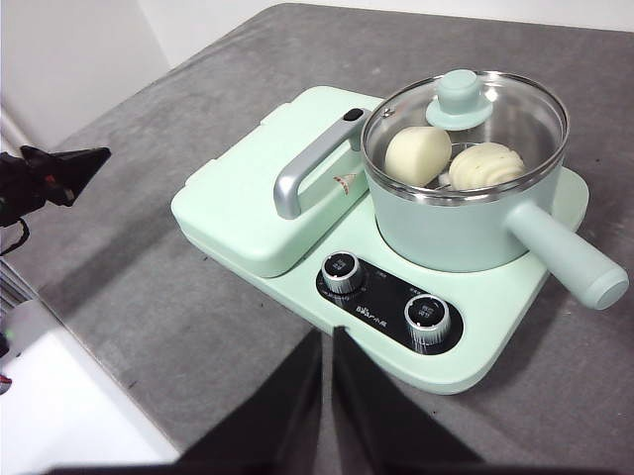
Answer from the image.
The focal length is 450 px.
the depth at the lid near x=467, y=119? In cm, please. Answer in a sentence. The camera sees the lid near x=467, y=119 at a depth of 34 cm.
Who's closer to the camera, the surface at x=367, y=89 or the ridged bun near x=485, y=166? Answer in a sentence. Of the surface at x=367, y=89 and the ridged bun near x=485, y=166, the shallower in depth is the ridged bun near x=485, y=166.
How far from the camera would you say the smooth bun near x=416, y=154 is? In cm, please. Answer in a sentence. The camera is separated from the smooth bun near x=416, y=154 by 38 cm.
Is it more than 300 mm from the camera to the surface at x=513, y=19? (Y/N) Y
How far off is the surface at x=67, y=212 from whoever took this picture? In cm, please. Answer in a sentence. The surface at x=67, y=212 has a depth from the camera of 65 cm.
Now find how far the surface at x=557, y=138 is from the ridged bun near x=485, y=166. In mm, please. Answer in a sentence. A string stretched from the ridged bun near x=485, y=166 to the surface at x=557, y=138 would measure 53 mm.
